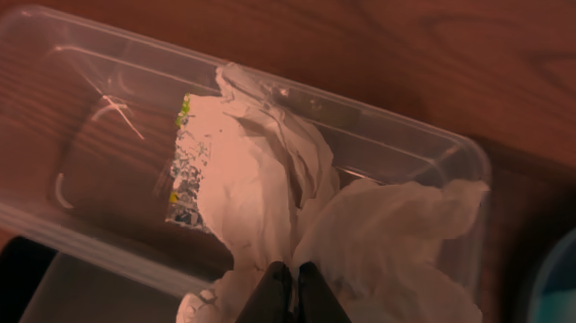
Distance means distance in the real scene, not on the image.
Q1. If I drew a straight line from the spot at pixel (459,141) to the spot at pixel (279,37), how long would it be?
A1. 21.5 centimetres

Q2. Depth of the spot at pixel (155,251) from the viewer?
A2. 26.2 centimetres

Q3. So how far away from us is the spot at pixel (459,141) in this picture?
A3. 19.0 centimetres

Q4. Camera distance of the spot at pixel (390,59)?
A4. 32.8 centimetres

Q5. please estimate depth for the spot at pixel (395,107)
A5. 31.0 centimetres

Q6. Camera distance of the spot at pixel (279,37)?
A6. 33.5 centimetres

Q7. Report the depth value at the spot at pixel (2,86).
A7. 22.2 centimetres

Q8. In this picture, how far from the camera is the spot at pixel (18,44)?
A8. 22.3 centimetres

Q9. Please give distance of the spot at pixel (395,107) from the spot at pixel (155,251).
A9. 24.7 centimetres

